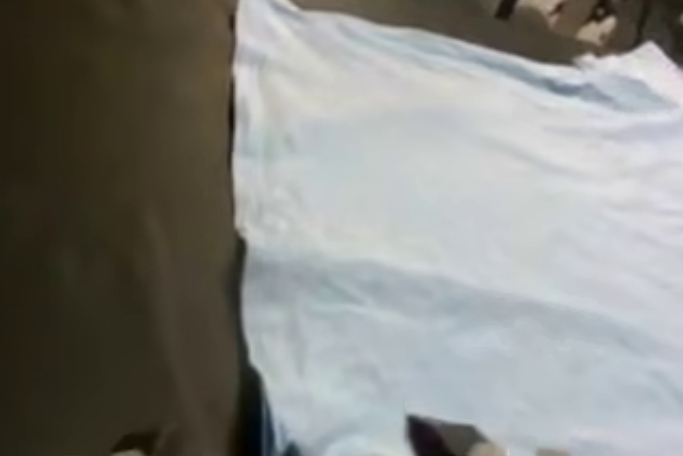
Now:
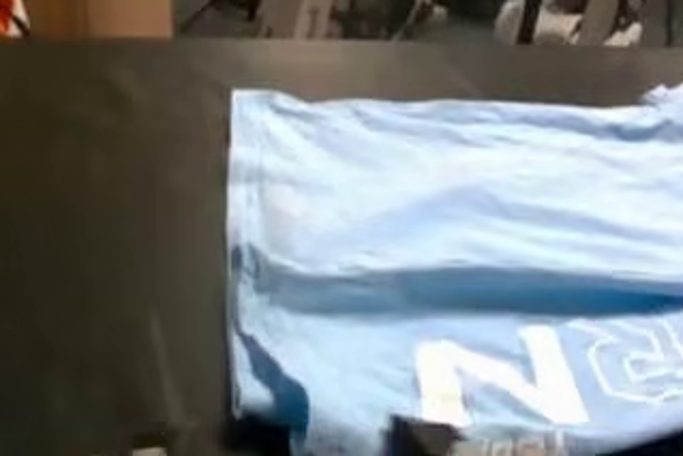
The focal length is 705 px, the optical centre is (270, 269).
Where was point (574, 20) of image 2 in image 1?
[556, 0]
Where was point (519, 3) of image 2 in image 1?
out of view
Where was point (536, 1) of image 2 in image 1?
out of view
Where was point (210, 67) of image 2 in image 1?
out of view
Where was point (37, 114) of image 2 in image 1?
out of view
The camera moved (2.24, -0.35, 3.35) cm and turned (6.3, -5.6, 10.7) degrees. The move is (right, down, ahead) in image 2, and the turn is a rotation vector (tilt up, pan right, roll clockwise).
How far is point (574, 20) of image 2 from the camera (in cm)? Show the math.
In image 1: (556, 0)
Lens distortion: small
Without the rotation = (556, 0) rotated by (-6.3, 5.6, -10.7) degrees = (577, 22)
Disparity in x = 577 - 574 = 3 px, too small to triangulate
Depth: about 269.3 cm
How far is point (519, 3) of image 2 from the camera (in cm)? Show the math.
In image 1: out of view, so can't triangulate
Depth: about 293.6 cm
